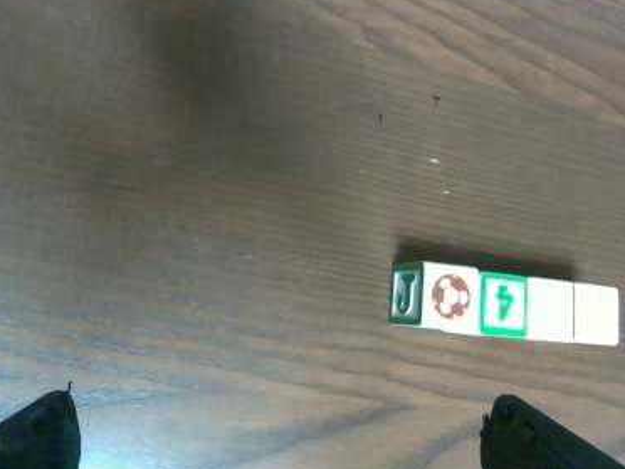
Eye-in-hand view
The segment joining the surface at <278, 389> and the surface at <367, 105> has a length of 15 cm.
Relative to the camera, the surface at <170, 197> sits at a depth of 24 cm.
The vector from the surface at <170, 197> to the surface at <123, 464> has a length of 11 cm.
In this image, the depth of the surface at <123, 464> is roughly 22 cm.
